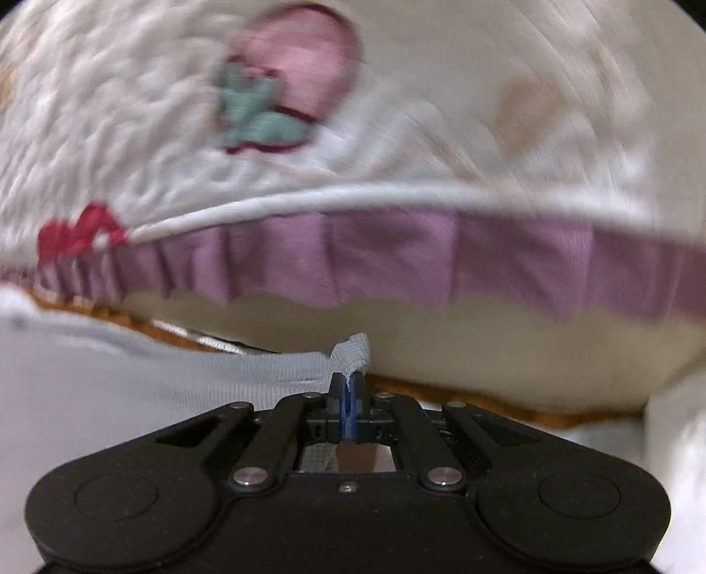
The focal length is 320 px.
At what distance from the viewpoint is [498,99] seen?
4.33 inches

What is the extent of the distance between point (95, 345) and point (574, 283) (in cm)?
35.4

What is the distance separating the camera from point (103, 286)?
0.242m

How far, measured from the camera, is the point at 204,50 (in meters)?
0.116

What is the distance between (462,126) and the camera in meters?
0.122

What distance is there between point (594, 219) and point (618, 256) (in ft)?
0.086

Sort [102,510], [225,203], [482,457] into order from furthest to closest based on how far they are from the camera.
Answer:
1. [225,203]
2. [482,457]
3. [102,510]

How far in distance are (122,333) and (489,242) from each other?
0.285m

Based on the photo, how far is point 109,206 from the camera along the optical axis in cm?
18.5

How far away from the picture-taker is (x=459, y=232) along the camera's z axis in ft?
0.481

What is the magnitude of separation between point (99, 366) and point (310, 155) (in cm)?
23.6

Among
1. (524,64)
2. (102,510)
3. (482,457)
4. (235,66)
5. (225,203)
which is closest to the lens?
(102,510)

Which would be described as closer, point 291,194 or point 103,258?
point 291,194

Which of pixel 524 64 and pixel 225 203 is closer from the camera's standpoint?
pixel 524 64

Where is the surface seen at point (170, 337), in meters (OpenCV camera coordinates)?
(-0.146, 0.026, 0.242)

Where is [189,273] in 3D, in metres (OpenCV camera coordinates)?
(-0.111, -0.023, 0.210)

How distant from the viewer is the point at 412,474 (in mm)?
58

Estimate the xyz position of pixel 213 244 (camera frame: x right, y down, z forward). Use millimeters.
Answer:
(-82, -38, 188)

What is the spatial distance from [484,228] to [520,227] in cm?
1.8

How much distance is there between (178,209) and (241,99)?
8.1 centimetres

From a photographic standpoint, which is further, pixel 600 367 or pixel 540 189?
pixel 600 367

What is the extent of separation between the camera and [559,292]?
14.9cm

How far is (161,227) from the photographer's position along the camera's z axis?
18.8 centimetres
